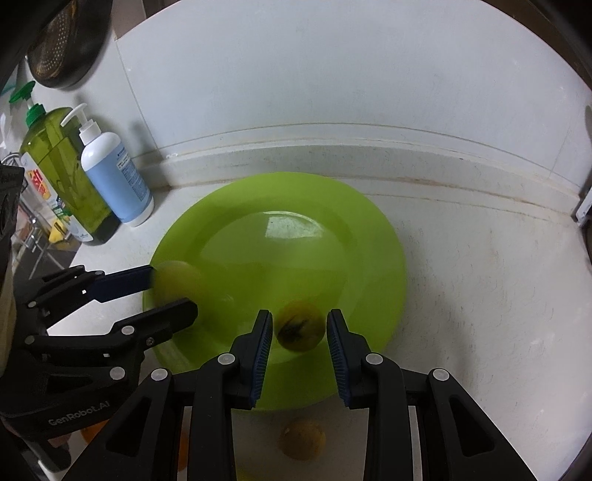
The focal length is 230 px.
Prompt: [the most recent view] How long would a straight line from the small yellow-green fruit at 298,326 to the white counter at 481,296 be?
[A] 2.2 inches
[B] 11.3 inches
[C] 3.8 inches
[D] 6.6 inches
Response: D

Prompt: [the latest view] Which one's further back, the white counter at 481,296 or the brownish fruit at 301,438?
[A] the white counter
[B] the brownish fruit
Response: A

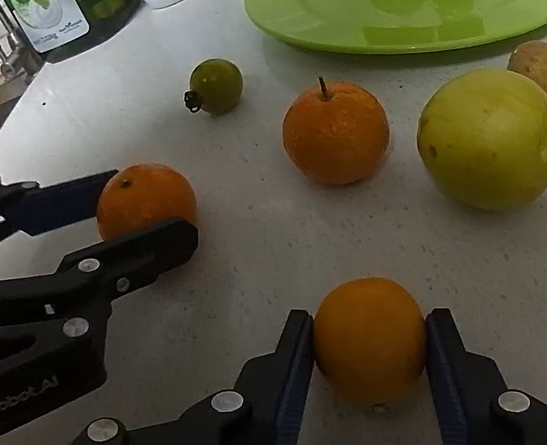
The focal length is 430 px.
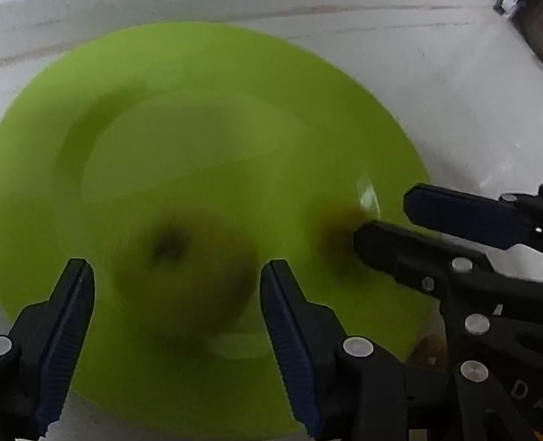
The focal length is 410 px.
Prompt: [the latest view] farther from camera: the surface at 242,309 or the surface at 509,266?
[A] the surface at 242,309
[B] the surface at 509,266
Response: B

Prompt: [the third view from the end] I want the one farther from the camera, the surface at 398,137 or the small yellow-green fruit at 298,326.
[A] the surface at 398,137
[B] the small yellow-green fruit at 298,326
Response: A

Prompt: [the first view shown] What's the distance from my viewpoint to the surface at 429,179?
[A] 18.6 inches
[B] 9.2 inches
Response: B

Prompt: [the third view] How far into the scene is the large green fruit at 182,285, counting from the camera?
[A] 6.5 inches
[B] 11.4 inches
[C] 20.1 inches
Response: A

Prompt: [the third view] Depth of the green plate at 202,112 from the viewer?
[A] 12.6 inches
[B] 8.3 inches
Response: B

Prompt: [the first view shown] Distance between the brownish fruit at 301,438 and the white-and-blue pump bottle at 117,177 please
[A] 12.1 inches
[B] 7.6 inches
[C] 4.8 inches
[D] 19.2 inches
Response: A

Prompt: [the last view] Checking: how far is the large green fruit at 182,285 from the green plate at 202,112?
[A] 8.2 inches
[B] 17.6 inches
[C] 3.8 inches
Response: C

